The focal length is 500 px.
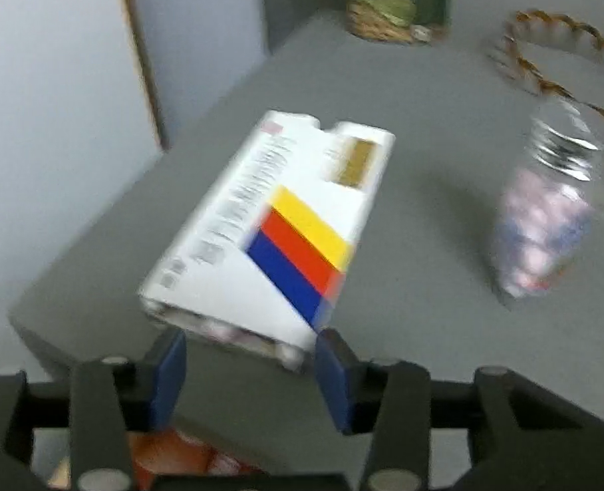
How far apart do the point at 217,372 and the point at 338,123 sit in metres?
0.178

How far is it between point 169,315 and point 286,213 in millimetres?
69

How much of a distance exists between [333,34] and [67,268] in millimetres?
299

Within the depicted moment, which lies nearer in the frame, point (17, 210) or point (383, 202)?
point (383, 202)

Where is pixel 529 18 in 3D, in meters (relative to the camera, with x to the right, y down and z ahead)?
(0.201, -0.191, 0.361)

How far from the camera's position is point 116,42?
1.198ft

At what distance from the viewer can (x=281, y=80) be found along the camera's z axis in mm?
339

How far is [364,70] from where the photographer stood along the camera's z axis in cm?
34.8

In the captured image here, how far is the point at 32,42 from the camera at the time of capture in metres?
0.294

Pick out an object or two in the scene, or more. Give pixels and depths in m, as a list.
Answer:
- candy jar [547, 225]: 0.181 m
- medicine box [273, 239]: 0.212 m
- grey table [573, 353]: 0.179 m

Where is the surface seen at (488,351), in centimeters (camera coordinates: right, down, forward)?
(7.5, 4.2, 18.4)

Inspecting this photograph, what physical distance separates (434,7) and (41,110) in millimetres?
322

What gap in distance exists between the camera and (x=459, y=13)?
41.8cm

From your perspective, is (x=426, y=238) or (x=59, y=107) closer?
(x=426, y=238)

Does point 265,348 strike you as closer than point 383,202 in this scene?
Yes

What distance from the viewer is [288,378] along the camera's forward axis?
181 millimetres

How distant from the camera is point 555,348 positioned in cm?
18.2

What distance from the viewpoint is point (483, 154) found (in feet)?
0.893
